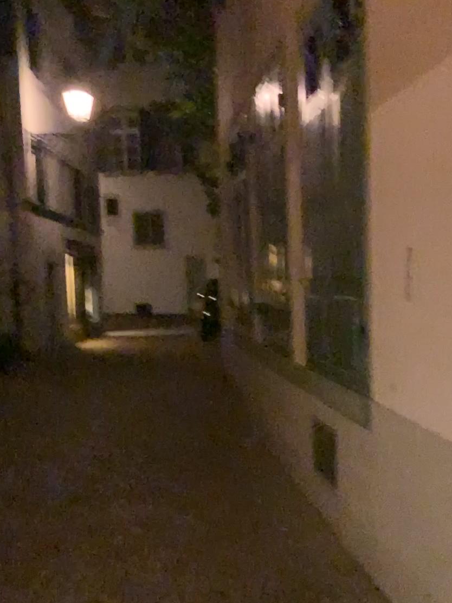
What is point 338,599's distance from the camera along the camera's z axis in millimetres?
3796

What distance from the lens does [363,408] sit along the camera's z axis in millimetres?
4343

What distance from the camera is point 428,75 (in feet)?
9.86

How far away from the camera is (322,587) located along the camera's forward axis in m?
3.95

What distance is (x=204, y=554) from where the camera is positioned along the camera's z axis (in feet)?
14.6

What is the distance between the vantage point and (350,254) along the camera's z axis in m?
4.33

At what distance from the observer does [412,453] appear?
3308 millimetres

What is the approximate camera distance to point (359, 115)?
4.06 meters
